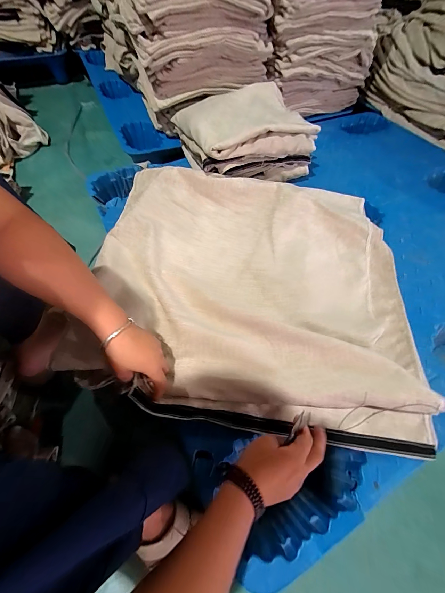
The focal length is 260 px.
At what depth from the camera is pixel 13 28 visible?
1272mm

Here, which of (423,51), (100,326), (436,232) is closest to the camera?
(100,326)

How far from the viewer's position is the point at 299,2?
2.579 ft

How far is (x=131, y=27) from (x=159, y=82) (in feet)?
0.464

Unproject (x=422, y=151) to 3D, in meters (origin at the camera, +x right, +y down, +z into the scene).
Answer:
(0.700, -0.507, 0.908)

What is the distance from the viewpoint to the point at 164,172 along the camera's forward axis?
716 mm

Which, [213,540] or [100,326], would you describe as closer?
[213,540]

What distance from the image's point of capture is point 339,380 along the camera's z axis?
1.341 ft

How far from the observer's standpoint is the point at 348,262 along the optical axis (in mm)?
613

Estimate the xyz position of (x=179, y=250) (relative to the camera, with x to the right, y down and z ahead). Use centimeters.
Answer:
(-10.3, -10.8, 61.0)

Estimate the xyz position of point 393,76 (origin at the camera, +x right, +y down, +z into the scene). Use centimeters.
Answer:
(66.9, -86.2, 101.7)

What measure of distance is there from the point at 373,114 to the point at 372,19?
291 mm

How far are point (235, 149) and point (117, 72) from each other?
105.0cm

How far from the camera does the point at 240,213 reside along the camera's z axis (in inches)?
26.92

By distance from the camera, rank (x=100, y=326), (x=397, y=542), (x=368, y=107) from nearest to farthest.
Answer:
(x=100, y=326) < (x=397, y=542) < (x=368, y=107)

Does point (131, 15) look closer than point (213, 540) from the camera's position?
No

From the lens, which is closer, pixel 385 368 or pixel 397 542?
pixel 385 368

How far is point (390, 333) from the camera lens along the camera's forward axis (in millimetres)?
513

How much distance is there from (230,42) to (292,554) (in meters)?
1.212

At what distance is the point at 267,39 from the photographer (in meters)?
0.865

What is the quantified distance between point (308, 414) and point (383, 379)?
0.421 feet

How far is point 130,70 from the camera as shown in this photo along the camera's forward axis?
1047 millimetres

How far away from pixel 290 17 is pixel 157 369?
1.118m
